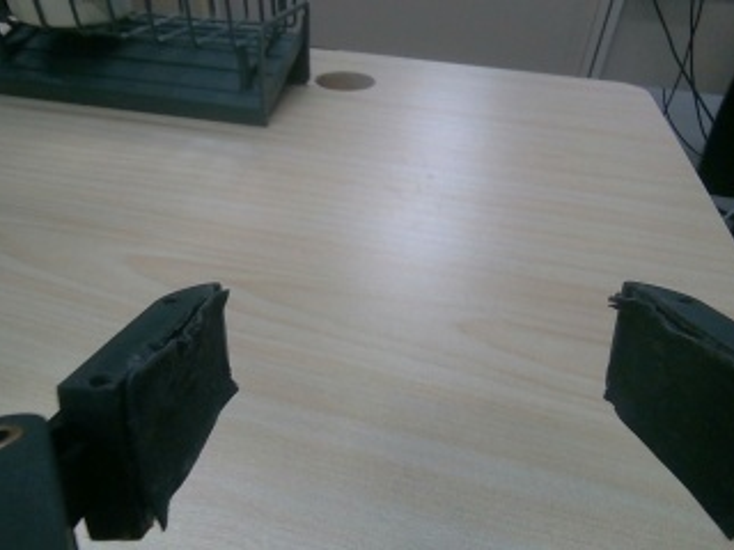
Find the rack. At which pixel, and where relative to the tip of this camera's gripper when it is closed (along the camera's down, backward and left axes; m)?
[152,58], offset (-0.164, -0.245, 0.164)

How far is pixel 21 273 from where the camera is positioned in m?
0.21

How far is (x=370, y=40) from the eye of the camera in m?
1.54

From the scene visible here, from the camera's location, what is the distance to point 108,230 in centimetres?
23.4

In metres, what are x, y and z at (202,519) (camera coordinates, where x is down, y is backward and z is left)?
(0.066, -0.133, 0.044)

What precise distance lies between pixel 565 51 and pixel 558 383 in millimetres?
1526

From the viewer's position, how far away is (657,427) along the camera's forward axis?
0.08m

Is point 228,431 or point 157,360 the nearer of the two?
point 157,360

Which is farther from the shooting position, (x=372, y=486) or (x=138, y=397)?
(x=372, y=486)

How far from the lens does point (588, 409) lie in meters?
0.17

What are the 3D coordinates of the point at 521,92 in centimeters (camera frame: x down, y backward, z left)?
(-14.8, -40.1, -12.6)

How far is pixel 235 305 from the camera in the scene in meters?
0.20

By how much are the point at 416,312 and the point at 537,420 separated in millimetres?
62

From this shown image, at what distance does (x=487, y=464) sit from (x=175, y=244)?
6.43 inches

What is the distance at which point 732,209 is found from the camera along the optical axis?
4.268 ft

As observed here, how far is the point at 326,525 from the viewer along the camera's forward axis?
0.439ft

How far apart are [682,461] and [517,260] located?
0.16m

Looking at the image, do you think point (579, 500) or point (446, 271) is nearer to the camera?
point (579, 500)
